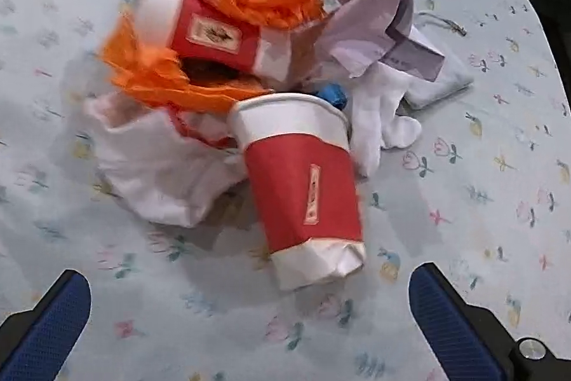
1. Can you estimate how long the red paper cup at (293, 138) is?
close to 8.9 cm
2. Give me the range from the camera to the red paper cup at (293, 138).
It's roughly 17.8 cm from the lens.
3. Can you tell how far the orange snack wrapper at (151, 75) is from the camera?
19.2 cm, roughly.
